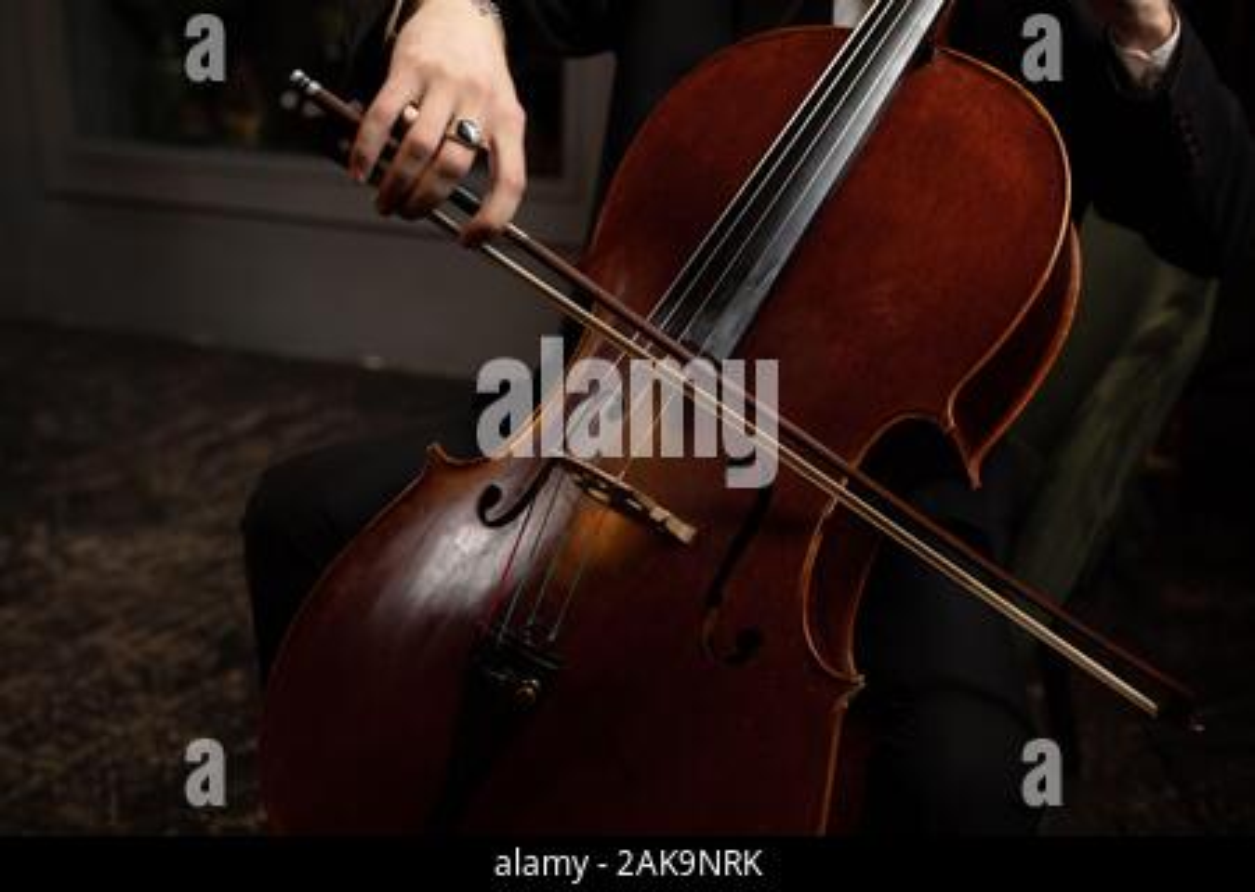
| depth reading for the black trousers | 1.6 meters. |
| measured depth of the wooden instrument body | 1.5 meters. |
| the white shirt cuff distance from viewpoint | 1.6 meters. |
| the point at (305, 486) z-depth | 1.8 meters. |
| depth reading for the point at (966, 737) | 1.6 meters. |
